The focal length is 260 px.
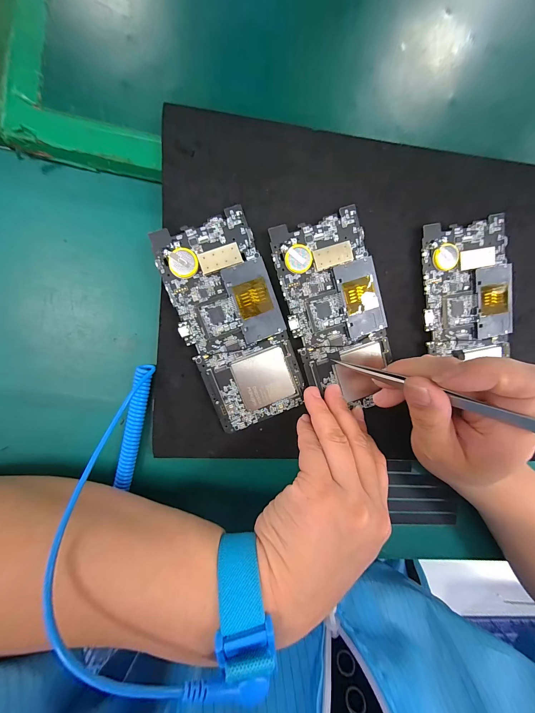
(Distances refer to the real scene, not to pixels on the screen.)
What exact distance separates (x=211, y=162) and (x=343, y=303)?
13.8 centimetres

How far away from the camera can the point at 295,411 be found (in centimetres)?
21.2

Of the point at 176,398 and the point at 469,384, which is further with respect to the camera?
the point at 176,398

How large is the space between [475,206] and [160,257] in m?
0.246

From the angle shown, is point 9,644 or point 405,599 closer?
point 9,644

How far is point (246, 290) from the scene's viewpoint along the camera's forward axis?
192 millimetres

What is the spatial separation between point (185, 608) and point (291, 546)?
0.186ft

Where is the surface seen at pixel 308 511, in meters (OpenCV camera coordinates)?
(0.022, 0.083, 0.139)

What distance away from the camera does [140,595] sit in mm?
123

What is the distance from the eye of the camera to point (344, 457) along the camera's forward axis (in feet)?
0.528

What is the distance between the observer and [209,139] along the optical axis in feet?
0.586

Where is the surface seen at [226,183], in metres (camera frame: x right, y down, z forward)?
(-0.029, -0.124, 0.186)

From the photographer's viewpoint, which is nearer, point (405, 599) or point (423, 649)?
point (423, 649)

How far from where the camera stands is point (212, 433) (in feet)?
0.669

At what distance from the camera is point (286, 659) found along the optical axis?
154mm

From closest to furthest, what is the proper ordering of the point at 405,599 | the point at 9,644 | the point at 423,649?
the point at 9,644, the point at 423,649, the point at 405,599

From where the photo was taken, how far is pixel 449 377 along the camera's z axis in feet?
0.443

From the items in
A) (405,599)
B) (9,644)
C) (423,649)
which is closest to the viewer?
(9,644)

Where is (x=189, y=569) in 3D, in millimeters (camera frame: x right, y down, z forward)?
(-40, 107, 131)

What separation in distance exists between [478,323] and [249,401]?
0.655 feet

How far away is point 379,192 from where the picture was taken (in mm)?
197

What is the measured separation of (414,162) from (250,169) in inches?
4.90

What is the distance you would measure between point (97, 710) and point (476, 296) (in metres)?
0.354
